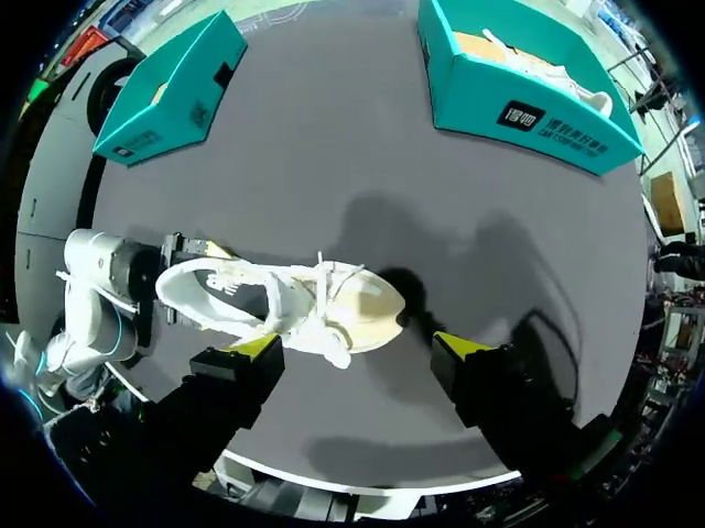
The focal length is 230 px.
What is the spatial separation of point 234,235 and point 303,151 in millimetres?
159

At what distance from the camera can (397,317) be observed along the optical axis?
224mm

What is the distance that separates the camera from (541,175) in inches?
10.42

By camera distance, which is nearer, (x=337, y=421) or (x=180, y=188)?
(x=337, y=421)

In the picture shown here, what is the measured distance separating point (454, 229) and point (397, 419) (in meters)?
0.28

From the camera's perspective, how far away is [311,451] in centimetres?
27.8

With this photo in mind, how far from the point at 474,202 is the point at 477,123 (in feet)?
0.37

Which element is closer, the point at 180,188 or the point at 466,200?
the point at 466,200

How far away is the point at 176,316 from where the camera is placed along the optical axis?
0.25m

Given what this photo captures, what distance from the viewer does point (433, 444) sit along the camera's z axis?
25.9cm

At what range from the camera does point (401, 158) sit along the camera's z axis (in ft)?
0.95

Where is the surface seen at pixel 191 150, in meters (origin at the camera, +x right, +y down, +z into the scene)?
(-0.324, -0.201, 0.336)

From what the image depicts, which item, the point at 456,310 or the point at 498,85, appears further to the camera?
the point at 456,310

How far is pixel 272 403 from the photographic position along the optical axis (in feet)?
0.94

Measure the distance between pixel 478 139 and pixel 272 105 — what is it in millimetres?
334

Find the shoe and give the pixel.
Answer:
(288, 303)

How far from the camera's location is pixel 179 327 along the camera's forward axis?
31.4 cm

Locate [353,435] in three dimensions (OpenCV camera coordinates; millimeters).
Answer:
(-7, 274, 274)
